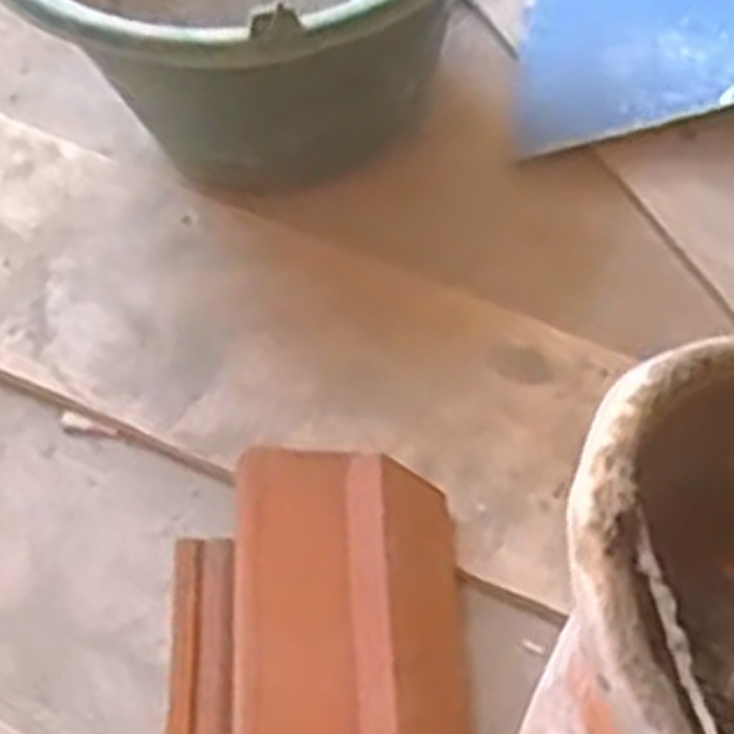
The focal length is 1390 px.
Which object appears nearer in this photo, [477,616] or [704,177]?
[477,616]

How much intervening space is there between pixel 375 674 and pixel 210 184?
327mm

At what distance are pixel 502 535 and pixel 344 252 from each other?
19.4 cm

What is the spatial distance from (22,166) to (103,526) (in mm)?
232

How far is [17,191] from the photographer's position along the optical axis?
0.809 m

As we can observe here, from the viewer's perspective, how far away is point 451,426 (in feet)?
2.292

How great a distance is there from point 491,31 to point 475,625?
1.225ft

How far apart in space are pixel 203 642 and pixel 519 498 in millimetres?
162

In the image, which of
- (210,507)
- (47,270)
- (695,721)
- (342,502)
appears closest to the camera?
(695,721)

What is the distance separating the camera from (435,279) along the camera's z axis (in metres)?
0.754

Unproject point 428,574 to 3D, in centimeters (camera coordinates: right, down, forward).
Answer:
(2.8, 9.3, 62.5)

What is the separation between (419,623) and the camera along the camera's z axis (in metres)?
0.606

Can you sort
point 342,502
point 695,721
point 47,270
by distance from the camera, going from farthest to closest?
point 47,270 → point 342,502 → point 695,721

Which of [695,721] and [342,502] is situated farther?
[342,502]

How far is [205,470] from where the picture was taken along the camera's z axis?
0.706m

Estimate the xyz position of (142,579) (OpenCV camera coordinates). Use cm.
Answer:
(-10.8, 10.3, 69.2)

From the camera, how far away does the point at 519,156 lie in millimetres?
788

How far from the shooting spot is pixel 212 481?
0.710 metres

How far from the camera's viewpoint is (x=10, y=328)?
760mm

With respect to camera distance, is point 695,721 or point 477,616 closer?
point 695,721

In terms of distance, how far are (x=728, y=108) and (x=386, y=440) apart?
0.268 meters

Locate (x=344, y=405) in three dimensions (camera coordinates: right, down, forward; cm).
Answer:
(-1.1, 2.0, 71.8)

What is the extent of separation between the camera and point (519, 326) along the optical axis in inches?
28.44
